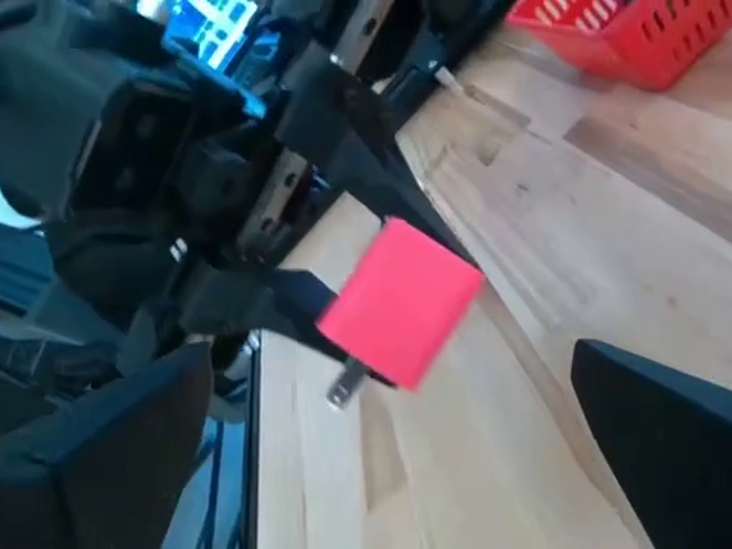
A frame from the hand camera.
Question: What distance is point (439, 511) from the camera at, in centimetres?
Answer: 23.3cm

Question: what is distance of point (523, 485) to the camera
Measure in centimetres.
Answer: 20.8cm

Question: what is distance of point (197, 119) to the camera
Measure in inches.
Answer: 6.8in

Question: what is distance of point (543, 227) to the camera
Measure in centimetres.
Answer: 28.1cm

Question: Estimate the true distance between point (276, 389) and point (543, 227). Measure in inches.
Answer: 10.3in

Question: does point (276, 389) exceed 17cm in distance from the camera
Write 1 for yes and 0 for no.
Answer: 1

